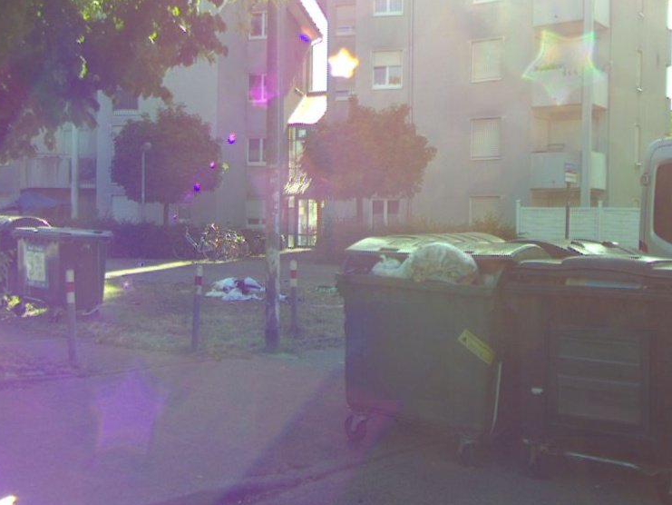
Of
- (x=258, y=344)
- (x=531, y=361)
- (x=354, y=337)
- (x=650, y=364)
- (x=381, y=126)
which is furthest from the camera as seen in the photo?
(x=381, y=126)

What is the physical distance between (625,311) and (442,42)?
30.1m

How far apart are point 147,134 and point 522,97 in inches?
515

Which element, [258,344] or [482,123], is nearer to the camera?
[258,344]

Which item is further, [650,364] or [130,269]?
[130,269]

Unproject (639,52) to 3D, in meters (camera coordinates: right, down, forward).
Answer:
(10.82, -7.07, 35.71)

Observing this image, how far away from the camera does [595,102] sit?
1257 inches

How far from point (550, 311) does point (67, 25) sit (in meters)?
4.37

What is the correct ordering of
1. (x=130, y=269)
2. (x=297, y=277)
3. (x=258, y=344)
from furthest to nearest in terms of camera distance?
(x=130, y=269)
(x=297, y=277)
(x=258, y=344)

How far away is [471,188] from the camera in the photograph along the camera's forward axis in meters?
34.1

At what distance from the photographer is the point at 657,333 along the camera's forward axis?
5.45 m

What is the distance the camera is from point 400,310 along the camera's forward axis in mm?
6387

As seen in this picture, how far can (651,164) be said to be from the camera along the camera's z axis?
33.1 feet

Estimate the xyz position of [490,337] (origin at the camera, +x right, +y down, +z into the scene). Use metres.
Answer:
(0.95, 0.52, 6.11)

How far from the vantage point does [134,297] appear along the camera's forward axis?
15064 millimetres

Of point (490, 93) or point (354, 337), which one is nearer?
point (354, 337)

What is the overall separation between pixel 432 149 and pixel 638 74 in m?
10.5

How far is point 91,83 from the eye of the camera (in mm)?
9186

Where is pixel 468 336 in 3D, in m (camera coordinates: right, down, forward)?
(0.82, 0.52, 6.12)

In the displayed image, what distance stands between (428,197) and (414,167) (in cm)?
575

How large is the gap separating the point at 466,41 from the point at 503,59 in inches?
61.1

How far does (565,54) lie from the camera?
113ft

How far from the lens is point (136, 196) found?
2997cm
